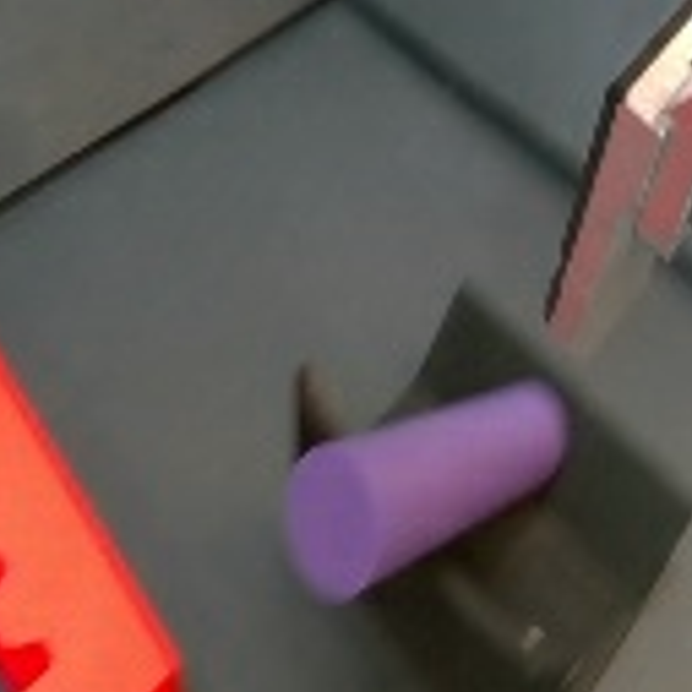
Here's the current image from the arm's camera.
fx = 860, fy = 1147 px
How far is the surface at [73, 117] away from the surface at [542, 286]? [cm] Round it. Digits only.
26
How far is the surface at [335, 280] away from the surface at [531, 460]? [cm] Round it. Digits only.
14
How far is the surface at [100, 591] away from the surface at [438, 362]? [cm] Round it. Digits only.
17
Camera-to-surface at [100, 591] range? [cm] Round it. Digits only.
29
What distance separates the surface at [438, 362] from the camera? [cm] Round it. Digits only.
39
Depth to the surface at [335, 280], please. [cm] Round it. Digits only.
43
